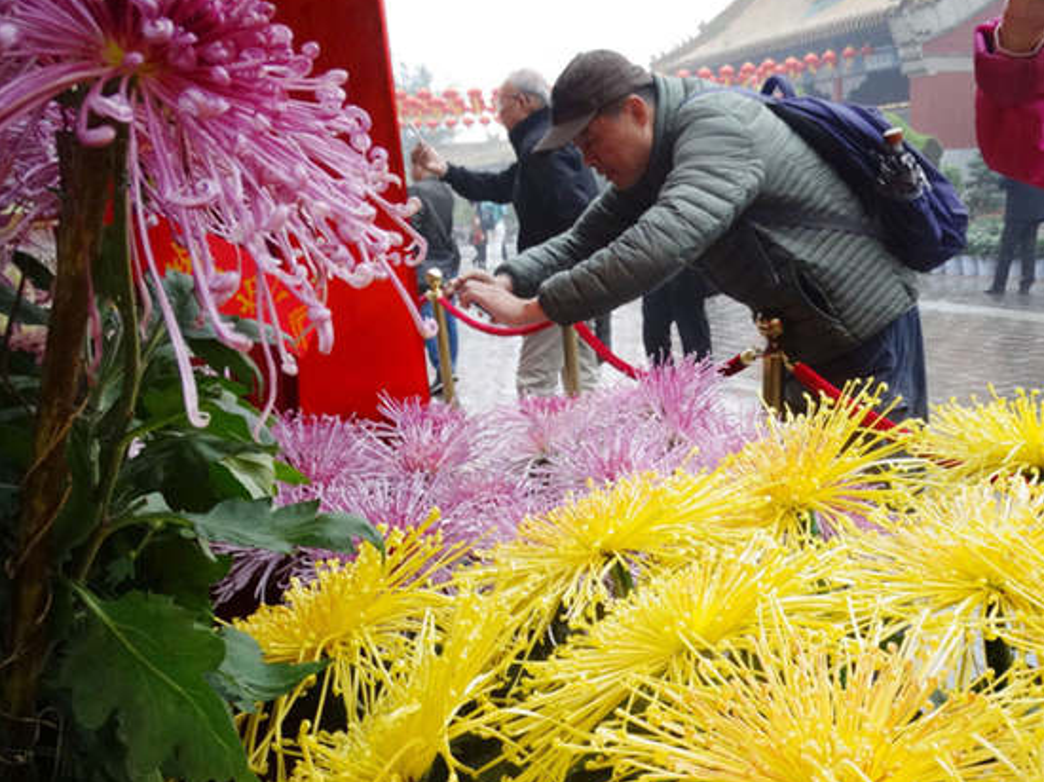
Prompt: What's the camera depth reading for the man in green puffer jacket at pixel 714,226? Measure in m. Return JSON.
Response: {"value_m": 1.7}

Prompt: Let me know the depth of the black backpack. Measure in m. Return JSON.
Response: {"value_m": 1.9}

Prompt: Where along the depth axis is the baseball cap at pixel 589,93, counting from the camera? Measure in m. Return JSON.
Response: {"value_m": 1.8}

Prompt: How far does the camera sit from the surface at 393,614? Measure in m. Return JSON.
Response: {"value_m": 0.9}

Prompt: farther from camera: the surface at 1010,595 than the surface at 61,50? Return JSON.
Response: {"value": true}

